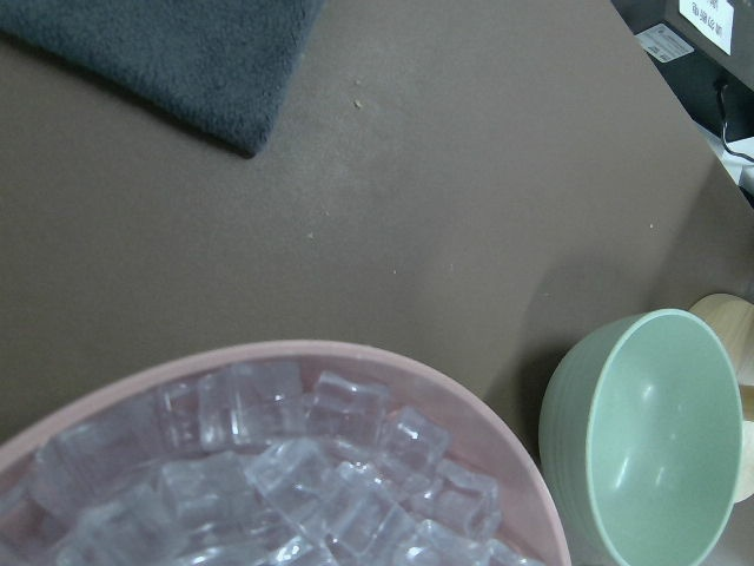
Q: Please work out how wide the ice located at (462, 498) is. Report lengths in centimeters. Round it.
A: 3 centimeters.
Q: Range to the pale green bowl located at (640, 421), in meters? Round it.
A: 0.33 meters.
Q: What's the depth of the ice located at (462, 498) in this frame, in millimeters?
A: 182 millimeters.
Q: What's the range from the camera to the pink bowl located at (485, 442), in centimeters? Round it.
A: 18 centimeters.
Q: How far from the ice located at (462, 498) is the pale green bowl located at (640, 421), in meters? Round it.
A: 0.20 meters.
